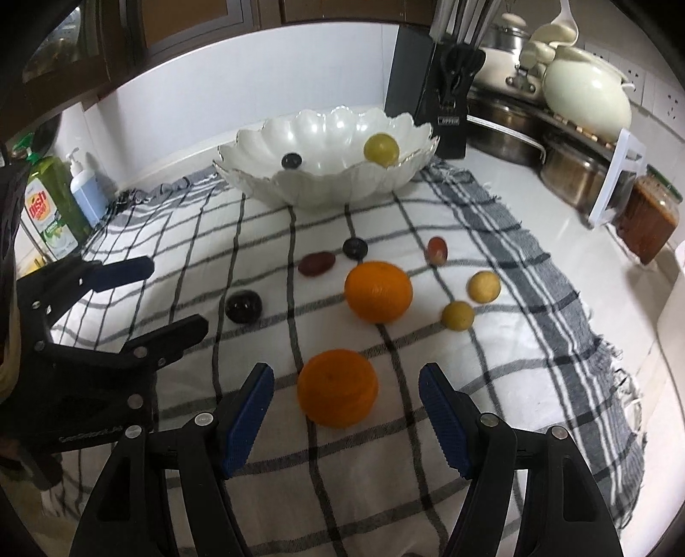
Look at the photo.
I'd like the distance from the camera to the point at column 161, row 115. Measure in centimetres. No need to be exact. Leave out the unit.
30
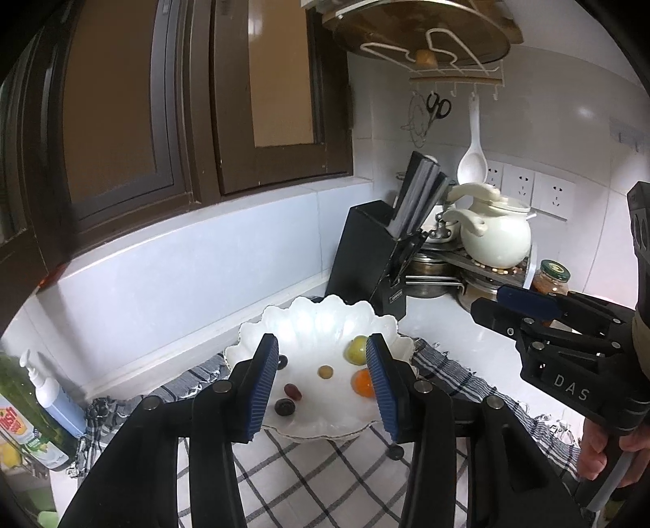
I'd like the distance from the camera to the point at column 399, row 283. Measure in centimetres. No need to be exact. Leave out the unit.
46
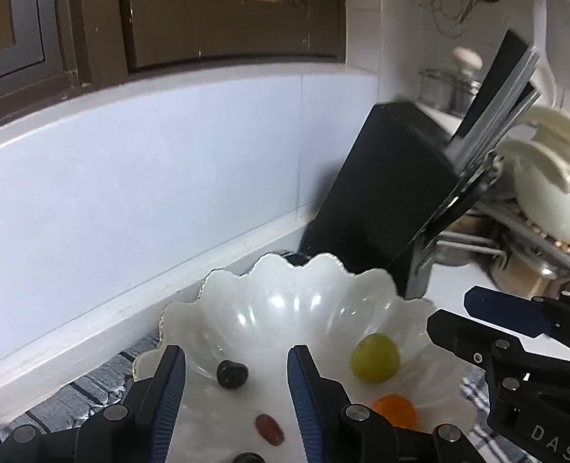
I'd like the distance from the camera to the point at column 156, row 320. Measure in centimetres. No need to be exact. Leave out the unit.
31
